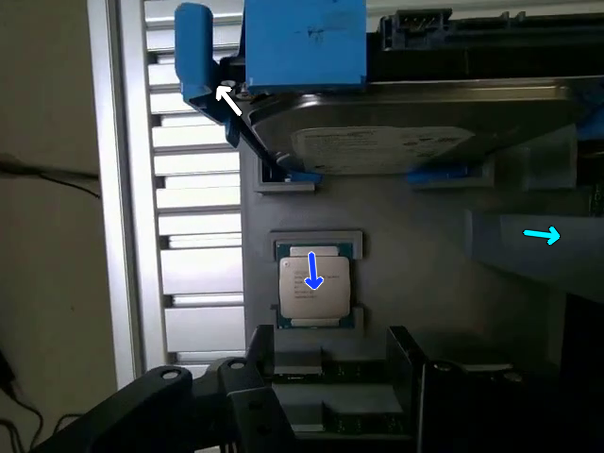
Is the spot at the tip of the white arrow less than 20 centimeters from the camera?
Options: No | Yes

Yes

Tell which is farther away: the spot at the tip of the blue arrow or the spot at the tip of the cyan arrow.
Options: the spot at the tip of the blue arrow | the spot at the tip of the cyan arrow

the spot at the tip of the blue arrow

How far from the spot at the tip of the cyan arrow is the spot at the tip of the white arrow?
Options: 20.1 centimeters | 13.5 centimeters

13.5 centimeters

